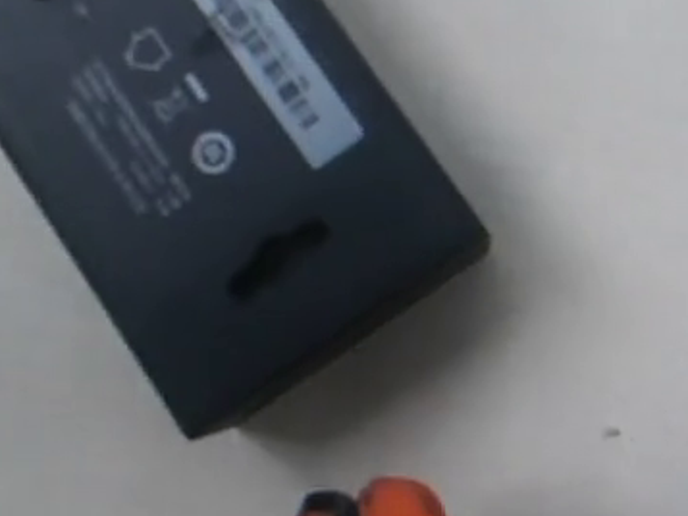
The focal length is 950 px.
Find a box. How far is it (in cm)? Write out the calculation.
Position in the image: (243, 195)
Edges: (48, 216), (335, 21)
Size in pixels = √((335 - 48)² + (216 - 21)²) = 347 px
Actual size ≈ 5.1 cm
Depth = focal length × actual size / size in pixels = 950 × 5.1 / 347 = 14.0 cm
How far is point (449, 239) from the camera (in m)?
0.133
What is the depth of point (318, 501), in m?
0.113
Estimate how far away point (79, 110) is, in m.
0.143
